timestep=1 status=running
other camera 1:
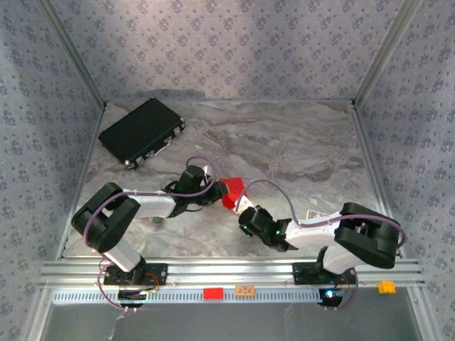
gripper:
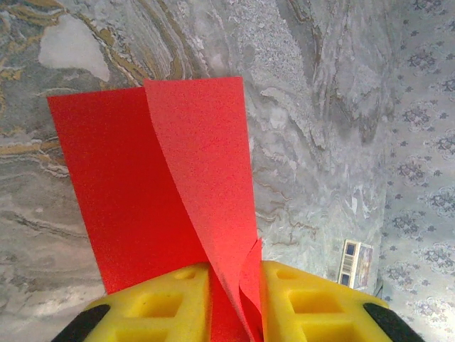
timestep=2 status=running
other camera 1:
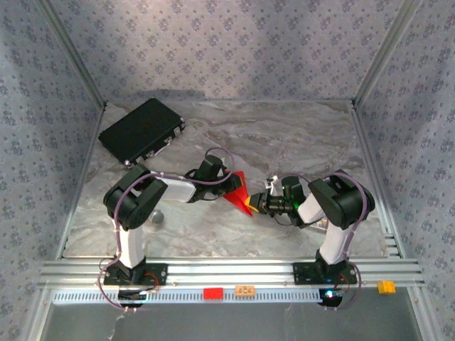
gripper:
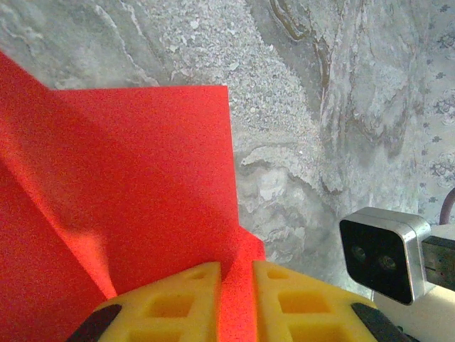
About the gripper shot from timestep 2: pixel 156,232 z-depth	8.4 centimeters
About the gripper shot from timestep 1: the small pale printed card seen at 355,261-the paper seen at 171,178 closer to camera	The paper
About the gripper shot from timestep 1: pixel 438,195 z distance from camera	56.0 centimeters
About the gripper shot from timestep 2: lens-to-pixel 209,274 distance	7.9 centimeters
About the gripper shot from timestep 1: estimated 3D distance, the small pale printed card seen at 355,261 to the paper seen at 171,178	30.4 centimeters
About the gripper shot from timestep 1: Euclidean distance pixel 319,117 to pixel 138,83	18.4 centimeters
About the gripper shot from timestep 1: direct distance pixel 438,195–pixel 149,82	64.6 centimeters
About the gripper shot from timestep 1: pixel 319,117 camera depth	24.9 centimeters
